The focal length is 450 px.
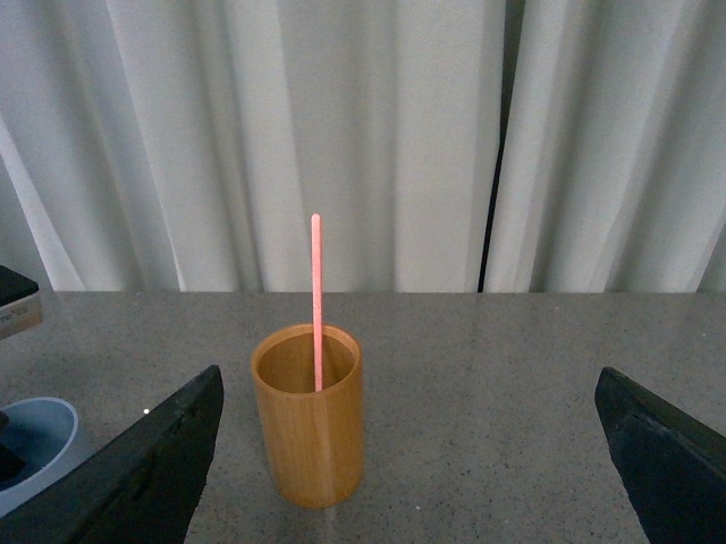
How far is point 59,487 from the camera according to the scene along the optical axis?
0.210ft

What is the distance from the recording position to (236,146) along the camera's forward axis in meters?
0.592

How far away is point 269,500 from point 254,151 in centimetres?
39.3

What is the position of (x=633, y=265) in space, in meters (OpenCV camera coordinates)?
(0.408, -0.018, 0.679)

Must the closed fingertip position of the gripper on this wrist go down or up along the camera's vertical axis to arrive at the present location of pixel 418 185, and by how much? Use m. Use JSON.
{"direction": "up", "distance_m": 0.139}

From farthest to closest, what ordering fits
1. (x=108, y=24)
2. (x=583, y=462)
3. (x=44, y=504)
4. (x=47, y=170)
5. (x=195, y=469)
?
1. (x=47, y=170)
2. (x=108, y=24)
3. (x=583, y=462)
4. (x=195, y=469)
5. (x=44, y=504)

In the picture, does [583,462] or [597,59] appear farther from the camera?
[597,59]

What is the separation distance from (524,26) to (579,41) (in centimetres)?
7.0

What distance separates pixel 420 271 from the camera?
638 millimetres

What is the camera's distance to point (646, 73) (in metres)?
0.492

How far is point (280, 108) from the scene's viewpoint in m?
0.510

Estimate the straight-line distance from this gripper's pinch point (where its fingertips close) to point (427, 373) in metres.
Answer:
0.415

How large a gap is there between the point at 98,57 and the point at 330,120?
29.6cm

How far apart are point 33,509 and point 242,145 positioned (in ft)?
1.888

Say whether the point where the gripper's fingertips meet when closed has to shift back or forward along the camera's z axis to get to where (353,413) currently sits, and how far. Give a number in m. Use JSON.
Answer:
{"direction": "forward", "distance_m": 0.229}

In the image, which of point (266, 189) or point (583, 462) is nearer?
point (583, 462)

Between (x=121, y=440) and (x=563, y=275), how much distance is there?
0.669 metres

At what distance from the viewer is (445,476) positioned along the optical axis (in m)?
0.389

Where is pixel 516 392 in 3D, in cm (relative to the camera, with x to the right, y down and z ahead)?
(16.1, 12.2, 47.5)

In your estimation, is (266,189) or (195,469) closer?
(195,469)

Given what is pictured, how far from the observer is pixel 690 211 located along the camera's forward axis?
0.595 metres

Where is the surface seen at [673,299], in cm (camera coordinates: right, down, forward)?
(43.3, 3.1, 62.6)

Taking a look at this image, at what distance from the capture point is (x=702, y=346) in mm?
541

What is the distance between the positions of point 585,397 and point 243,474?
1.145 feet

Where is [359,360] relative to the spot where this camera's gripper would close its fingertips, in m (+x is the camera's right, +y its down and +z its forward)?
(-0.011, 0.038, 0.226)

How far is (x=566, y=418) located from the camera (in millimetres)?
444

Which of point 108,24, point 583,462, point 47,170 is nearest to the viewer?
point 583,462
